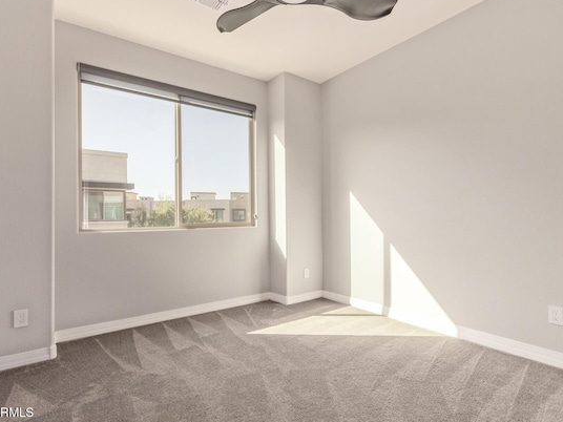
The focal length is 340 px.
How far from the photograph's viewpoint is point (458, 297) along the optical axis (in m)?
2.71

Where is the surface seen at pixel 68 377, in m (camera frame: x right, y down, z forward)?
(-1.33, 1.04, 2.20)

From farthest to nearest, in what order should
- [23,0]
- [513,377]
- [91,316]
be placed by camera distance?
[91,316]
[23,0]
[513,377]

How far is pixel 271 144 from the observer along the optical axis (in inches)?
157

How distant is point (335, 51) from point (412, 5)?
898 mm

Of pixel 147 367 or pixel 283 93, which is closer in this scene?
pixel 147 367

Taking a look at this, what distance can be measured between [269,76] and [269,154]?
896 millimetres

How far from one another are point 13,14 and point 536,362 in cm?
427

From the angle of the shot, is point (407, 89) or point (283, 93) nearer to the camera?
point (407, 89)

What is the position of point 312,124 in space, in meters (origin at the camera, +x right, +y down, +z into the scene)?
(0.37, -1.03, 4.02)

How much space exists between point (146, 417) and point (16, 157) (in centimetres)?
190

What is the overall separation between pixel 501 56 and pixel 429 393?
238cm

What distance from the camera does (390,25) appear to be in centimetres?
286

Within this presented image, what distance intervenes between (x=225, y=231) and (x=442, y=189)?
2.20m

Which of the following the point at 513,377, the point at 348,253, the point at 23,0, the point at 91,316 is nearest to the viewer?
the point at 513,377

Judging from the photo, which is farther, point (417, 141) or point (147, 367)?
point (417, 141)

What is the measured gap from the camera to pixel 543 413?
5.55ft

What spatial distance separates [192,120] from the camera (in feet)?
11.8

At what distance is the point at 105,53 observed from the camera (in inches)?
119

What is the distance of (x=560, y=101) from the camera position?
7.04 ft

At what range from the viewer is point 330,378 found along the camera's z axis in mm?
2101

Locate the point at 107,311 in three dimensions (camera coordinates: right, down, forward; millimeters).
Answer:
(-1495, 865, 3003)

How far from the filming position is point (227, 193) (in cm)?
383
